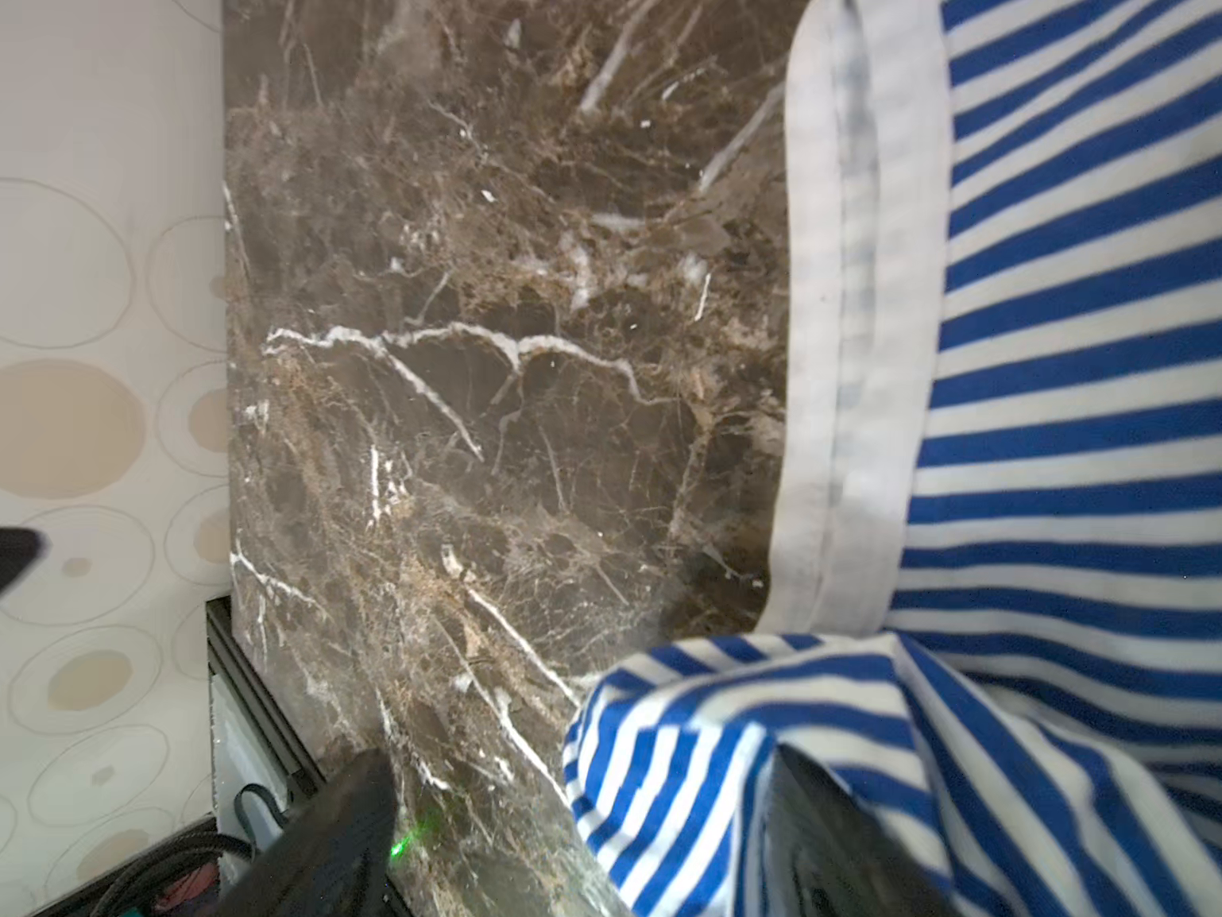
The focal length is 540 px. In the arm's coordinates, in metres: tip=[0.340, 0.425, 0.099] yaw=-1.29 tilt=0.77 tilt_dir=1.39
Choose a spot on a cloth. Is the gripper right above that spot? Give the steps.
Cloth: pixel (1061, 493)
Going straight down, the gripper lands at: (665, 710)
Error right in the picture ~ 0.058 m
Error up in the picture ~ 0.050 m
Picture right, in the arm's axes = (cos(yaw), sin(yaw)) = (cos(-1.29), sin(-1.29)) = (0.277, -0.961)
Picture up, in the arm's axes = (-sin(yaw), cos(yaw)) = (0.961, 0.277)
Move = error right * picture right + error up * picture up = 0.058 * (0.277, -0.961) + 0.050 * (0.961, 0.277) = (0.064, -0.042) m
New position = tip + move = (0.340, 0.425) + (0.064, -0.042) = (0.404, 0.383) m
Length of the move = sqrt(0.064**2 + (-0.042)**2) = 0.077 m
Lined up (within 0.02 m)? 0.077 >= 0.02, so no
